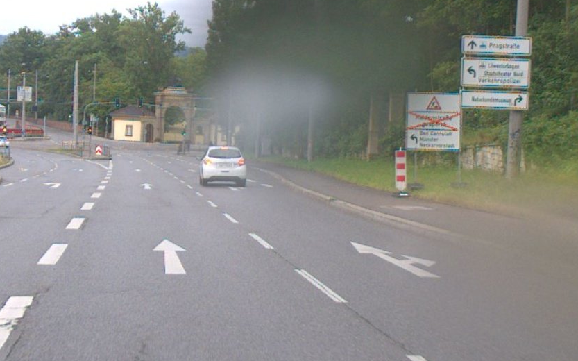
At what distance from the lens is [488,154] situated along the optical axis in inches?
1629

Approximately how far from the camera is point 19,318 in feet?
32.4

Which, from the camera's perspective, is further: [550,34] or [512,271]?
[550,34]

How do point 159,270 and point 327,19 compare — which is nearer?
point 159,270

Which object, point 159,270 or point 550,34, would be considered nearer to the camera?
point 159,270

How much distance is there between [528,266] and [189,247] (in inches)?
200

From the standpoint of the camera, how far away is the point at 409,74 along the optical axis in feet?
242

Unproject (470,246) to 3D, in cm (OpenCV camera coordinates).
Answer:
(284, 98, 1803)

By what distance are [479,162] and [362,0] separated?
1106 inches

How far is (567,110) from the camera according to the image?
3805 centimetres

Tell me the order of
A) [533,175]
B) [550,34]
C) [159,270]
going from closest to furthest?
[159,270] → [533,175] → [550,34]

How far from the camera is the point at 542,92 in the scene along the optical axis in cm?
3954

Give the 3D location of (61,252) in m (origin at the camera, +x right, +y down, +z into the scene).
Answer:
(-3.29, 0.99, 16.03)

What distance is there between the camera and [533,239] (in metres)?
18.1

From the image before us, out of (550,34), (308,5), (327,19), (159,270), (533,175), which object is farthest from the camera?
(308,5)

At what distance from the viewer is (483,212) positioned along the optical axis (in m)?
25.1

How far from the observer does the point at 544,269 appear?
14836mm

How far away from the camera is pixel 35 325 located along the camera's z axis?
9.53m

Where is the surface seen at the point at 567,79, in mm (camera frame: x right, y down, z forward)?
(9154, -3172, 37723)

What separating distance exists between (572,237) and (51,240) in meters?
8.42

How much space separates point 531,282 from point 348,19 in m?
58.4

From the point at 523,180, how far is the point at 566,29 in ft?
34.3

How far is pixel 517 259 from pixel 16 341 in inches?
351
